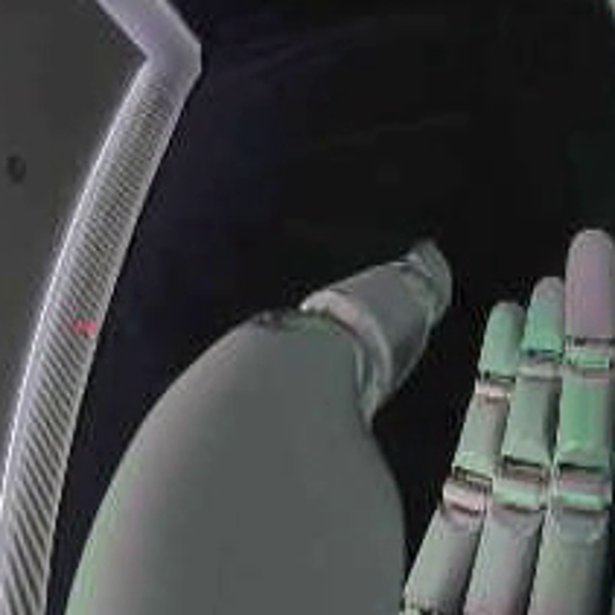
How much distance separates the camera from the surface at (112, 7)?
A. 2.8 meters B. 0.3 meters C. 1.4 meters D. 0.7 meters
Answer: C.
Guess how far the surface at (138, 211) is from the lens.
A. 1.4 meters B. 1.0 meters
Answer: A.
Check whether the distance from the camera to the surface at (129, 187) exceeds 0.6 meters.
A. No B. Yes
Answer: B.
